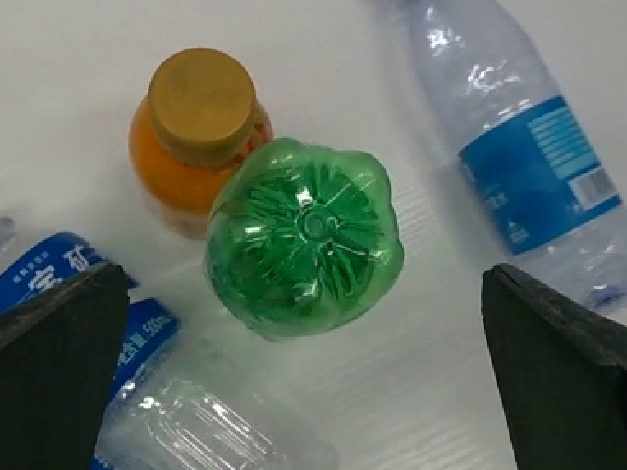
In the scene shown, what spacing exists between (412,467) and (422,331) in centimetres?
6.9

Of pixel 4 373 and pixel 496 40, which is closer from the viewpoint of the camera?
pixel 4 373

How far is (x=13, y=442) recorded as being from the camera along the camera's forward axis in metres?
0.101

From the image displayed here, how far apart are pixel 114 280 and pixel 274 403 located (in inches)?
7.74

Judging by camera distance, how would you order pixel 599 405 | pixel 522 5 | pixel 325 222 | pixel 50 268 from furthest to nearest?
1. pixel 522 5
2. pixel 50 268
3. pixel 325 222
4. pixel 599 405

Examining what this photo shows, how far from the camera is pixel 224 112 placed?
0.232m

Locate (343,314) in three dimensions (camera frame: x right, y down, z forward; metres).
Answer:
(0.009, 0.023, 0.192)

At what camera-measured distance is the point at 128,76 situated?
1.146 ft

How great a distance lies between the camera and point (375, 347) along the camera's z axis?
340 mm

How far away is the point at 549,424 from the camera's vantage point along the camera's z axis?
10.9cm

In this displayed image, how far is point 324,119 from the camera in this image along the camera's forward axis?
1.190 ft

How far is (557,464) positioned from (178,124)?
170mm

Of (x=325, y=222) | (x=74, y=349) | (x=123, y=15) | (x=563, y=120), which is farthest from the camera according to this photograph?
(x=123, y=15)

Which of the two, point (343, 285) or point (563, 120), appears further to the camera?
point (563, 120)

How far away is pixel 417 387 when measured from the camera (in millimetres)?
340

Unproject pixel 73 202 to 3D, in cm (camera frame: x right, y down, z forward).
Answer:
(-12.3, -1.7, 33.1)

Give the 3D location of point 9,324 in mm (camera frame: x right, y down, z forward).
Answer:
(-50, 15, 108)

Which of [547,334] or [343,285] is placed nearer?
[547,334]

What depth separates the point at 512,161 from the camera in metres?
0.316

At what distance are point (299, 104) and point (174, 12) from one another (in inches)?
3.48

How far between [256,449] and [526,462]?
18.7 centimetres

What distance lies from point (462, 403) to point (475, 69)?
175 mm

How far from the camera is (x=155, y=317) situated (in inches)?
10.80
